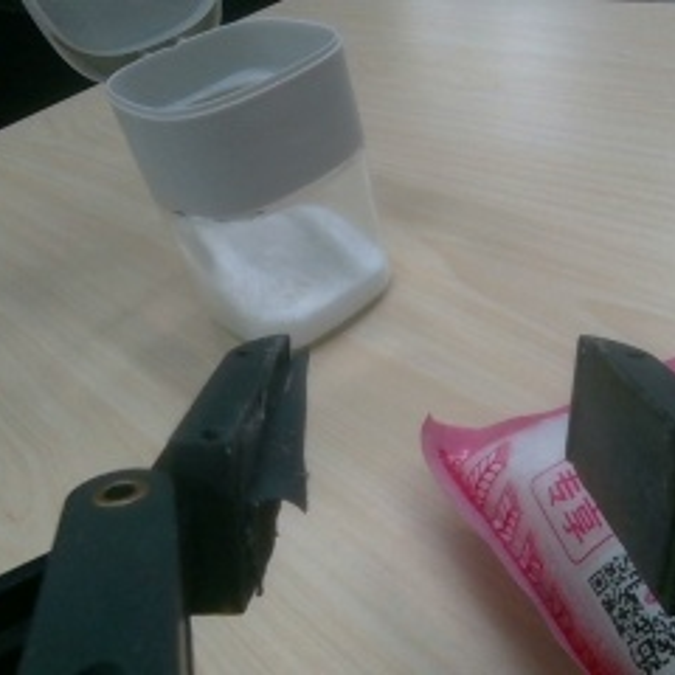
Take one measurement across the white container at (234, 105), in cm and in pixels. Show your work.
True size ≈ 6.9 cm
Opposite edges: (179, 218), (362, 145)
Size in the image = √((362 − 179)² + (218 − 145)²) = 197 px
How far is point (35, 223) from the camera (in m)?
0.386
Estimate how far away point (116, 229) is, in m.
0.359
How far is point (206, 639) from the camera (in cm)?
17.2
